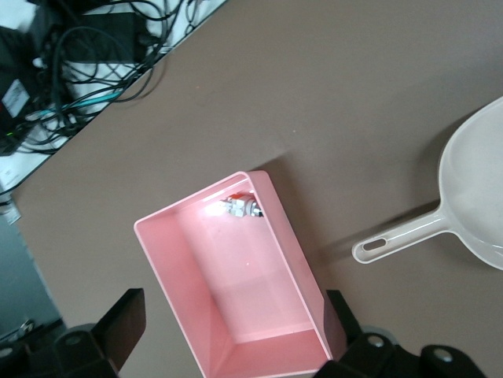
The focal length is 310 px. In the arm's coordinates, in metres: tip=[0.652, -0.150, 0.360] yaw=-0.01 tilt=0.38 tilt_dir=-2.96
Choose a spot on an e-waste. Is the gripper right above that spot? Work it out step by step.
E-waste: pixel (240, 206)
Spot straight below the gripper: (329, 196)
Error right in the image ~ -0.142 m
Error up in the image ~ -0.018 m
Image right, in the arm's axes = (cos(yaw), sin(yaw)) = (cos(-0.01), sin(-0.01)) = (1.000, -0.010)
Image up, in the arm's axes = (-sin(yaw), cos(yaw)) = (0.010, 1.000)
Move = error right * image right + error up * image up = -0.142 * (1.000, -0.010) + (-0.018) * (0.010, 1.000) = (-0.142, -0.017) m
New position = tip + move = (0.652, -0.150) + (-0.142, -0.017) = (0.510, -0.167) m
Length of the move = sqrt((-0.142)**2 + (-0.017)**2) = 0.143 m
Lined up (within 0.02 m)? 0.143 >= 0.02, so no
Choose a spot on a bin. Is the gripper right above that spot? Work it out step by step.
Bin: pixel (177, 276)
Spot straight below the gripper: (329, 196)
Error right in the image ~ -0.263 m
Error up in the image ~ -0.152 m
Image right, in the arm's axes = (cos(yaw), sin(yaw)) = (cos(-0.01), sin(-0.01)) = (1.000, -0.010)
Image up, in the arm's axes = (-sin(yaw), cos(yaw)) = (0.010, 1.000)
Move = error right * image right + error up * image up = -0.263 * (1.000, -0.010) + (-0.152) * (0.010, 1.000) = (-0.265, -0.149) m
New position = tip + move = (0.652, -0.150) + (-0.265, -0.149) = (0.387, -0.299) m
Length of the move = sqrt((-0.265)**2 + (-0.149)**2) = 0.304 m
Lined up (within 0.02 m)? 0.304 >= 0.02, so no
